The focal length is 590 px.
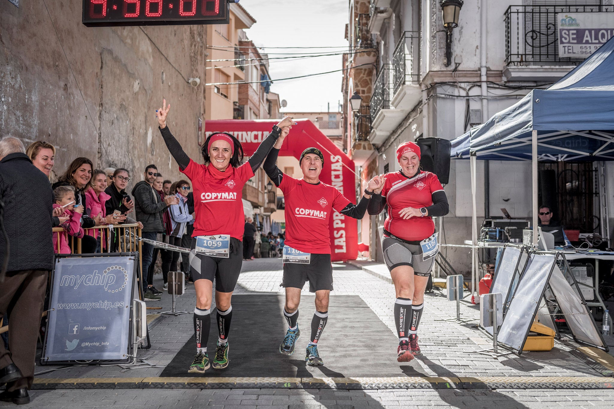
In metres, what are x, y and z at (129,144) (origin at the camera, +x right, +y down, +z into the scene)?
(-3.66, -1.23, 12.09)

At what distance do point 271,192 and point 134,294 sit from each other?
165ft

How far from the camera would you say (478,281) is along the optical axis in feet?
29.9

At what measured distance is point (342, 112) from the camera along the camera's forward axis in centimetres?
4184

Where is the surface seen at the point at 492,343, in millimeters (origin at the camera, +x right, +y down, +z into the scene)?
(1940, 1461, 6137)

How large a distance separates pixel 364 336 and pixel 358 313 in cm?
162

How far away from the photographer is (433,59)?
518 inches

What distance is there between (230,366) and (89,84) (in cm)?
666

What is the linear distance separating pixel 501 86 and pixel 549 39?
4.87 feet

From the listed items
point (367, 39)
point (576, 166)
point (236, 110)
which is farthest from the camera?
point (236, 110)

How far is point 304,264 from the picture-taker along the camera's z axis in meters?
5.35

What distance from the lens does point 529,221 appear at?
10141 mm

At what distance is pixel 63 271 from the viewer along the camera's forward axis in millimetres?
5297

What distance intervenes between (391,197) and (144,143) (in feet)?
28.9

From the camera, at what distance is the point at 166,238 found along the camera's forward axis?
1119 centimetres

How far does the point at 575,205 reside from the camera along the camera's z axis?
1257 cm

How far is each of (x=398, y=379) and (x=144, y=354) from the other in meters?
2.42

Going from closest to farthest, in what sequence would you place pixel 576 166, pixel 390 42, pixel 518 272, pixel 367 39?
1. pixel 518 272
2. pixel 576 166
3. pixel 390 42
4. pixel 367 39

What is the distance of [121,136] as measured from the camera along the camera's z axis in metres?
11.6

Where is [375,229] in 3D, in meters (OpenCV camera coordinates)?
(2.65, 0.96, 22.56)

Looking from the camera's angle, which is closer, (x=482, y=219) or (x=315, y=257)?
(x=315, y=257)

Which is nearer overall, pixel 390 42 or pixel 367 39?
pixel 390 42

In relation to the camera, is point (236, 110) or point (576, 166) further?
point (236, 110)
